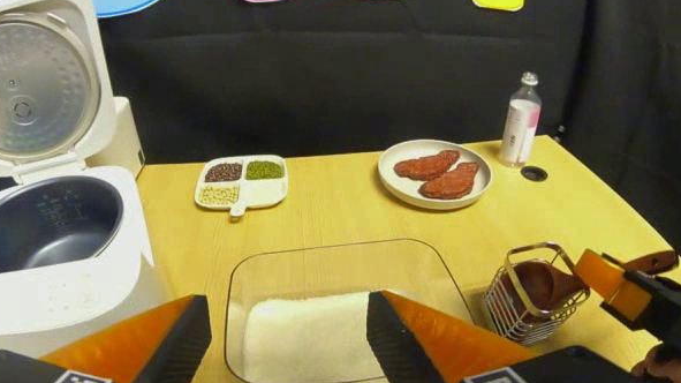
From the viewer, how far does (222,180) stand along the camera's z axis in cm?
64.4

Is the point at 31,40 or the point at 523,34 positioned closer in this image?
the point at 31,40

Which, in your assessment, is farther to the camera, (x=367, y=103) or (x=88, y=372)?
(x=367, y=103)

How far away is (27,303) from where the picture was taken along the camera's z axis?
0.179m

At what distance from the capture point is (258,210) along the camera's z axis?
23.16 inches

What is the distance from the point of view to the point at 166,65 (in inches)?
24.71

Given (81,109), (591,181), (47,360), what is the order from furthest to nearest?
1. (591,181)
2. (81,109)
3. (47,360)

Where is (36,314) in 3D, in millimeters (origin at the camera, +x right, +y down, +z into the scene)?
(-198, 110, 176)

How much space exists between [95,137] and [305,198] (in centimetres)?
35.3

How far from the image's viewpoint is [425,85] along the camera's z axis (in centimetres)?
76.7

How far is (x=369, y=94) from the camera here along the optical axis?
2.475 feet

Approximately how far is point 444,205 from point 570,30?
2.210 ft

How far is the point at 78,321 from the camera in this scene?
0.185 metres

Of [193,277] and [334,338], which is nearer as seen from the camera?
[334,338]

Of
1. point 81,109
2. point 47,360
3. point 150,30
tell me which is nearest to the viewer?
point 47,360

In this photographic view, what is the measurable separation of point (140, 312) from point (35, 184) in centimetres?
29.4

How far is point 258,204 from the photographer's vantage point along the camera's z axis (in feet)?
1.930

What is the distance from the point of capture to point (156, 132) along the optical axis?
705mm

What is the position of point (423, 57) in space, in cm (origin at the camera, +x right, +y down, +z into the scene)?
(18.6, -31.5, 72.5)

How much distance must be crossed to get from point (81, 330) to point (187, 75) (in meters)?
0.610

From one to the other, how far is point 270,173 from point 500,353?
60.2 cm

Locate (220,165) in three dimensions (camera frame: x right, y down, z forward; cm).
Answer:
(-23.2, -5.4, 68.6)

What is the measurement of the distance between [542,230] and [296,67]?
57.1 centimetres
